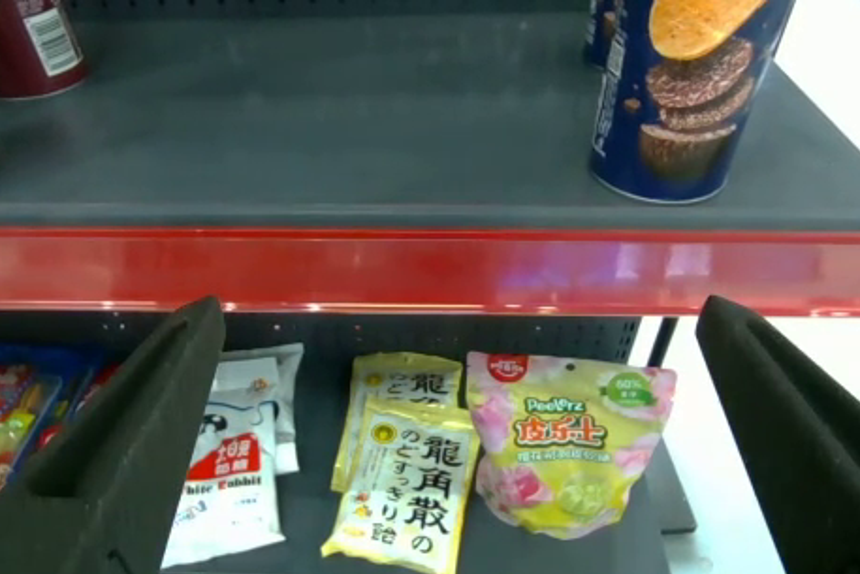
Prompt: Please work out how wide the snack bags is. Give it in millimeters. Digits only.
Response: 123

Prompt: How long is the snack bags at its longest point, in millimeters? Digits only.
Response: 182

Prompt: Checking: how far is the snack bags from my camera right now, in millimeters? Digits only.
Response: 676

